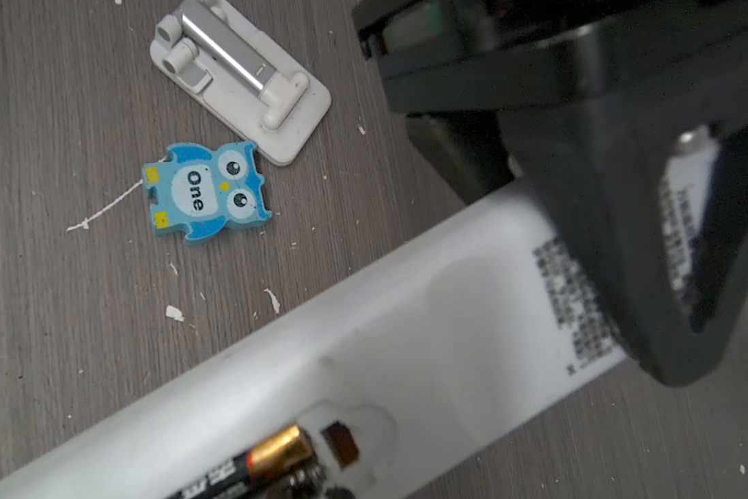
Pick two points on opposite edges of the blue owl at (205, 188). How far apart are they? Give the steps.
Physical span ≈ 6.4 cm
Endpoints: (151, 200), (260, 176)
Span in the image = √((260 − 151)² + (200 − 176)²) = 112 px
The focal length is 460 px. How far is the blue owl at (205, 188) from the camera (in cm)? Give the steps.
Distance = focal length × physical span / span in the image = 460 × 6.4 / 112 = 26.3 cm
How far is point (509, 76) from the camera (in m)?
0.074
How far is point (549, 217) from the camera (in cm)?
9.5
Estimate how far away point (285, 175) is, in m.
0.309
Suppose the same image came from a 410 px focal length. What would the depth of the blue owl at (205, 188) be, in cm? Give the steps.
Distance = focal length × physical span / span in the image = 410 × 6.4 / 112 = 23.4 cm
